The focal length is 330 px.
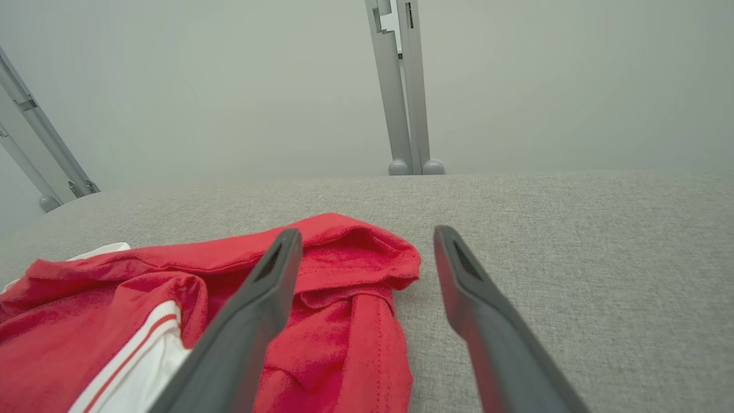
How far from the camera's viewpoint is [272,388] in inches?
5.71

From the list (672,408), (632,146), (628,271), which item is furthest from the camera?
(632,146)

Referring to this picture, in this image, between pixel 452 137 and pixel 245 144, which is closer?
pixel 452 137

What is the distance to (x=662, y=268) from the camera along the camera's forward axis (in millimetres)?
189

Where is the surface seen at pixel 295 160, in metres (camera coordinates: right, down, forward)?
(-0.158, -0.101, 0.737)

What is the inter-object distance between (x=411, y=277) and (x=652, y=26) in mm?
510

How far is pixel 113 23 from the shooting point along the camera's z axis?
26.32 inches

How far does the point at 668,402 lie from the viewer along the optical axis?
0.435 ft

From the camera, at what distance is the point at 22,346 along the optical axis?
18.2cm

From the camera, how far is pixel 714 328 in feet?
0.507

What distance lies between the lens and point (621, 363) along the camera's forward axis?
0.149 meters

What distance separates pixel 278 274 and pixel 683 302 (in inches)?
8.07

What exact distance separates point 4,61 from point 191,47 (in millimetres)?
676

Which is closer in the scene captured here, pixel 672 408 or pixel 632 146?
pixel 672 408

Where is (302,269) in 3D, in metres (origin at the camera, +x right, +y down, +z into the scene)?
(-0.037, 0.036, 0.188)

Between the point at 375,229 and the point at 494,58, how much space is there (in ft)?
1.428

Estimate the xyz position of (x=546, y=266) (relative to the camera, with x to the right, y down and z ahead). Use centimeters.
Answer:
(10.9, 3.6, 20.4)

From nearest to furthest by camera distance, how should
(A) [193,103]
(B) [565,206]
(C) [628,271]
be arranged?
(C) [628,271] → (B) [565,206] → (A) [193,103]

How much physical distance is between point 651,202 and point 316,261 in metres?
0.242

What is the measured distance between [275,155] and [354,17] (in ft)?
1.103

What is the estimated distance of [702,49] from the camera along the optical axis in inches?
16.89

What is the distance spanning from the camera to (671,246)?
20.1 cm

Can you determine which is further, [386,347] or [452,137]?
[452,137]
